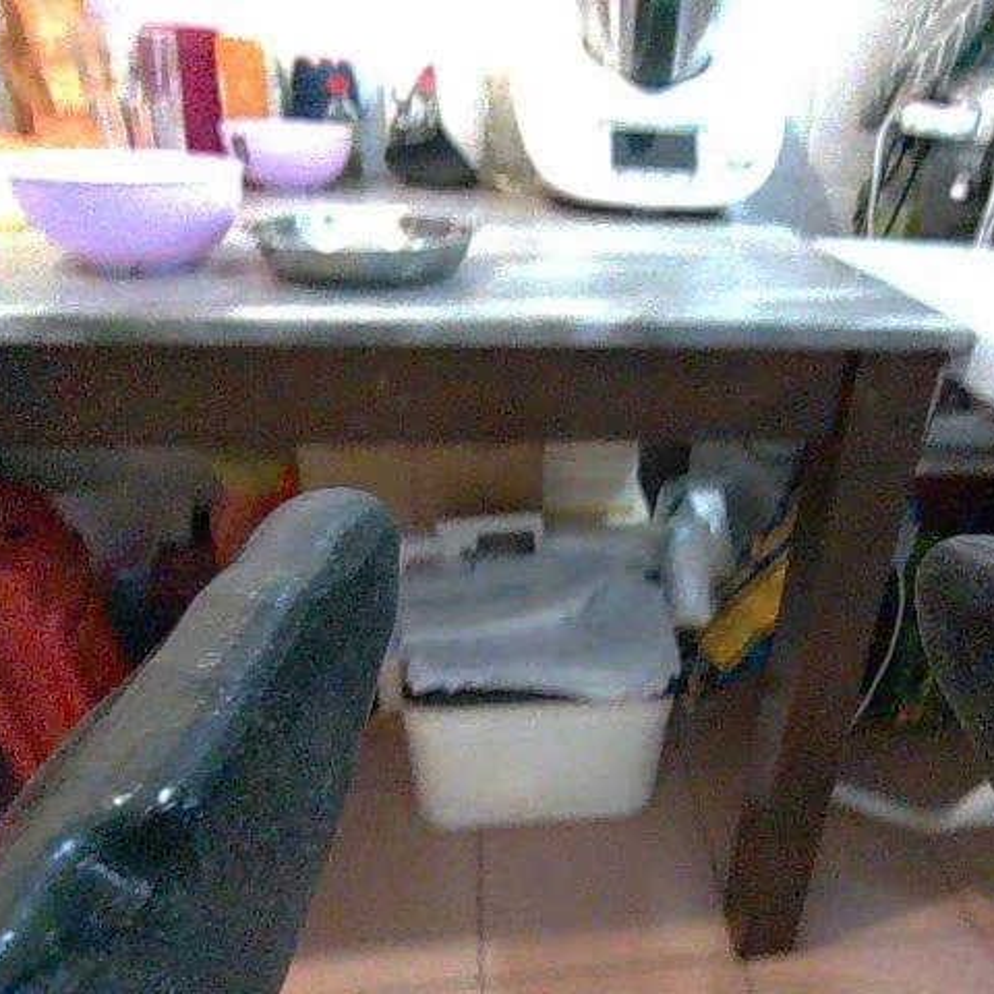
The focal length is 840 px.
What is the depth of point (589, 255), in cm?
68.5
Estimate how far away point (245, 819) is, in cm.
6.3
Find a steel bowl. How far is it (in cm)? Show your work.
Position in the image: (390, 253)
Opposite edges: (259, 246), (469, 246)
Size in the image = 469 - 259 = 210 px
Actual size ~ 13.2 cm
Distance = focal length * actual size / size in the image = 840 * 13.2 / 210 = 52.8 cm
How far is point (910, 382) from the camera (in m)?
0.573
